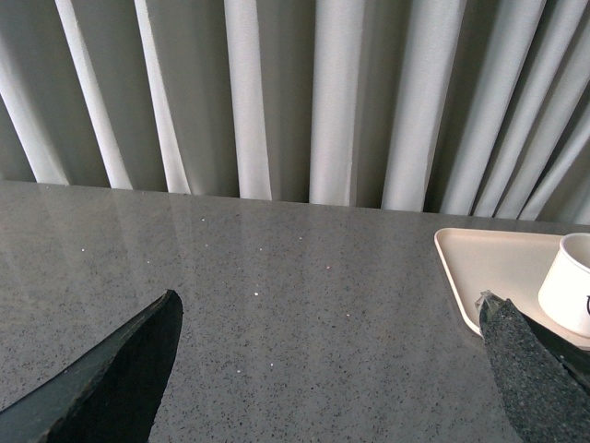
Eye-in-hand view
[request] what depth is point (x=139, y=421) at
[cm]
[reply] roughly 8.0 centimetres
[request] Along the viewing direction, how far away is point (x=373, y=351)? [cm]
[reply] roughly 39.0 centimetres
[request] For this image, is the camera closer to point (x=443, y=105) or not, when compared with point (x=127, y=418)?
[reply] nope
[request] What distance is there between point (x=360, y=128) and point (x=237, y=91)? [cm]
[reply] roughly 20.0 centimetres
